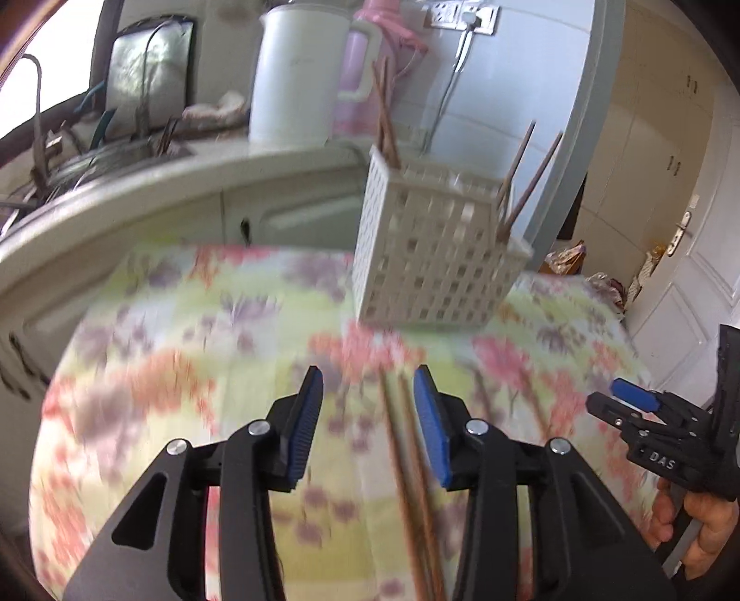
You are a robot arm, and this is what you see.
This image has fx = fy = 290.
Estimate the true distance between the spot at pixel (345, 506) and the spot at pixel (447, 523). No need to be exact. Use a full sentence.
The straight-line distance between the spot at pixel (345, 506) and the spot at pixel (447, 523) is 7 cm.
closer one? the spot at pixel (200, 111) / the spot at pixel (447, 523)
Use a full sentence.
Looking at the spot at pixel (200, 111) and the spot at pixel (447, 523), the camera sits closer to the spot at pixel (447, 523).
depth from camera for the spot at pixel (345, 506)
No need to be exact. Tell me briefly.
The spot at pixel (345, 506) sits 15 cm from the camera.
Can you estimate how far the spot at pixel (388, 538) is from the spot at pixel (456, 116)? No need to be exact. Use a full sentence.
The real-world distance between the spot at pixel (456, 116) and the spot at pixel (388, 538) is approximately 69 cm.
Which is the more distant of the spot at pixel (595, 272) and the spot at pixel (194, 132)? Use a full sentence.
Given the spot at pixel (595, 272) and the spot at pixel (194, 132), the farther one from the lens is the spot at pixel (595, 272).
